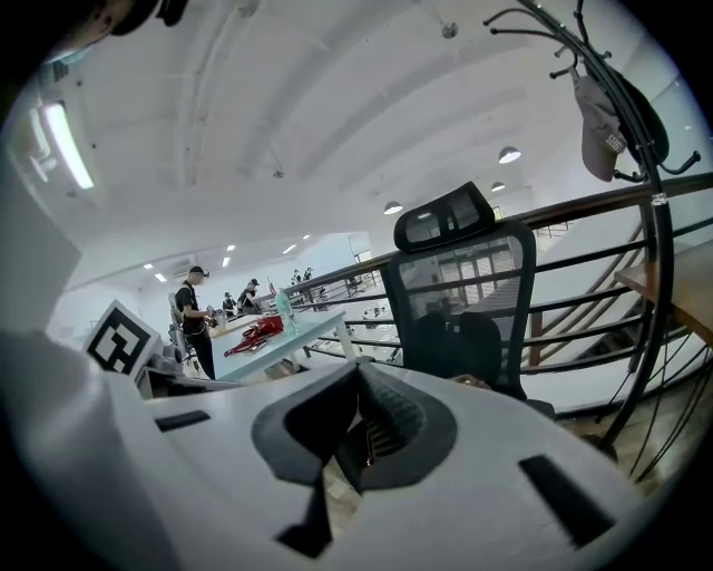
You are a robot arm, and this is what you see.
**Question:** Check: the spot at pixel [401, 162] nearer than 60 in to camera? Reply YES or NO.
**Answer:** NO

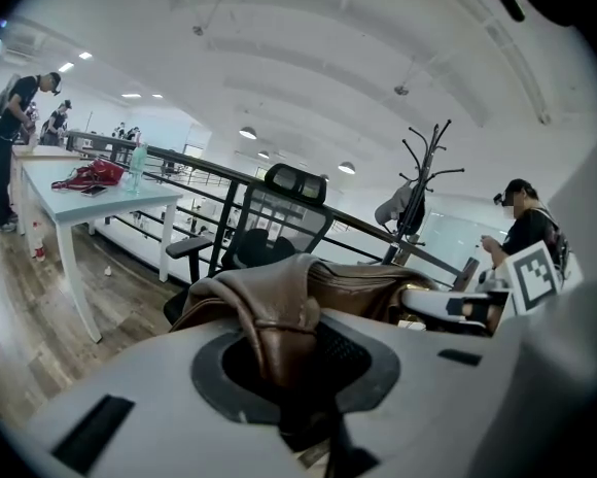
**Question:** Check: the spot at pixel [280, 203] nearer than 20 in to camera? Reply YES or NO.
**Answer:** NO

